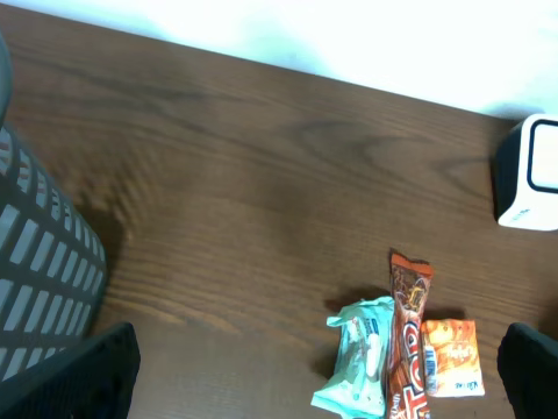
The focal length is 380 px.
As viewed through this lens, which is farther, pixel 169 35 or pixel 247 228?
pixel 169 35

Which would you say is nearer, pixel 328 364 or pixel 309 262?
pixel 328 364

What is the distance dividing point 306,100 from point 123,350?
1.500ft

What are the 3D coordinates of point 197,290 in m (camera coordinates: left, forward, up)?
(0.087, 0.416, -0.087)

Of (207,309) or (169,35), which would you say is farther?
(169,35)

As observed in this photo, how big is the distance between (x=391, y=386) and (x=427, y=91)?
0.377 metres

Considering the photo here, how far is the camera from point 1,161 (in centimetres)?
20.5

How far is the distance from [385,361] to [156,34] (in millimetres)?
502

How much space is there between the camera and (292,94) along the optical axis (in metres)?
0.512

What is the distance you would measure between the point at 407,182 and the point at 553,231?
20.1cm

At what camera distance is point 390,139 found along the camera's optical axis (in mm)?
492

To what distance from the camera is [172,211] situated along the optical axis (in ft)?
1.468

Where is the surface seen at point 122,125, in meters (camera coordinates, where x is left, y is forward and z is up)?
(0.191, 0.486, 0.104)

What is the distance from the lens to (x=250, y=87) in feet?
1.685

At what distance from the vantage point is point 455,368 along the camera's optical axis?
35.9cm

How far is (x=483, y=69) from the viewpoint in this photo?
1.444ft

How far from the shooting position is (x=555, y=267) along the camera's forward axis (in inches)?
17.10

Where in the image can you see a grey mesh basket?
[1, 268]
